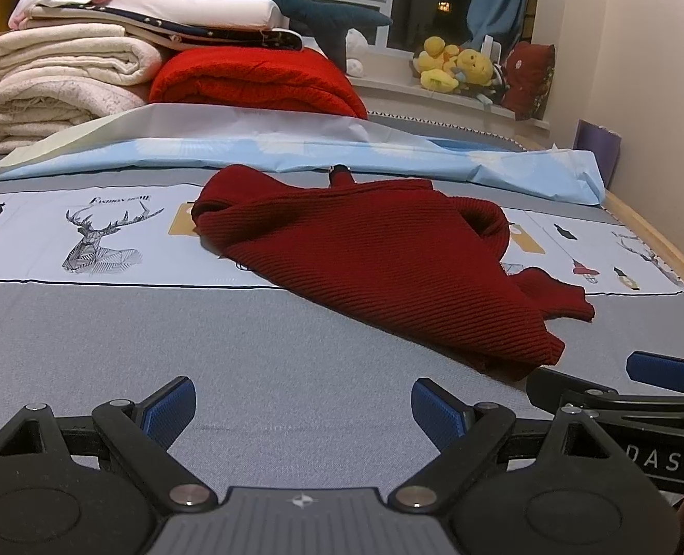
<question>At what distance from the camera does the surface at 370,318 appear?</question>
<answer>475 millimeters</answer>
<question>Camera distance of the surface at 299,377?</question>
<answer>400 millimeters</answer>
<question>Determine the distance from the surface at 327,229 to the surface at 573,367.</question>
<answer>409 millimeters</answer>
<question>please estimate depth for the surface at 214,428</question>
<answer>330 millimeters</answer>
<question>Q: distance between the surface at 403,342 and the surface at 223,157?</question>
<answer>597 millimeters</answer>
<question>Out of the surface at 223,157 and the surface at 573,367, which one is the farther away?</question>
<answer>the surface at 223,157</answer>
